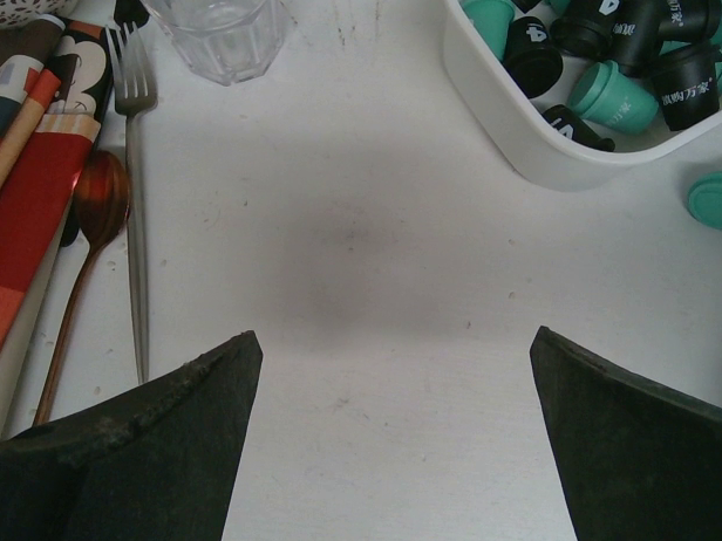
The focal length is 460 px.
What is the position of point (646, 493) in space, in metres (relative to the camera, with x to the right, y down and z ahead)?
(0.052, 0.041, 0.082)

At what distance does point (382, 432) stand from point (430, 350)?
0.170 ft

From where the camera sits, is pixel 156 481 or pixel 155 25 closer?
pixel 156 481

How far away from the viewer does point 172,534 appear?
87 millimetres

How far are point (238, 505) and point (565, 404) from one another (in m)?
0.19

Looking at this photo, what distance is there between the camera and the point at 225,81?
294 mm

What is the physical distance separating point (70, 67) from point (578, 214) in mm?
325

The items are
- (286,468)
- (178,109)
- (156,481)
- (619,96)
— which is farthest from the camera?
(178,109)

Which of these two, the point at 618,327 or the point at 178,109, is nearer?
the point at 618,327

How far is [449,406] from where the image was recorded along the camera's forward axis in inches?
9.86

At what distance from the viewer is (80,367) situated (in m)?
0.26

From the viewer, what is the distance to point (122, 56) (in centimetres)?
29.4

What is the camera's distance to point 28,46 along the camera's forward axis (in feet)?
0.88

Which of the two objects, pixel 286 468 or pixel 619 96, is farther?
pixel 619 96

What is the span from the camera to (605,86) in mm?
259

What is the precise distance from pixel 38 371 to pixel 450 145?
274 mm

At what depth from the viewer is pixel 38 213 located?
0.25 m

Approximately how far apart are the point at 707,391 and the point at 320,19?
331 mm

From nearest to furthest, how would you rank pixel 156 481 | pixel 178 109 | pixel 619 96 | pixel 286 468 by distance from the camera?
pixel 156 481, pixel 286 468, pixel 619 96, pixel 178 109

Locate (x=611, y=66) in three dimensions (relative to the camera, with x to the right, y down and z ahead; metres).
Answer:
(0.144, -0.118, 0.262)

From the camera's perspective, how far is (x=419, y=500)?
0.24 meters

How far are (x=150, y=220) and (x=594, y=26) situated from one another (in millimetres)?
281

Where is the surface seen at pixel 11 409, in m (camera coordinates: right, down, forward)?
(-0.191, 0.076, 0.248)
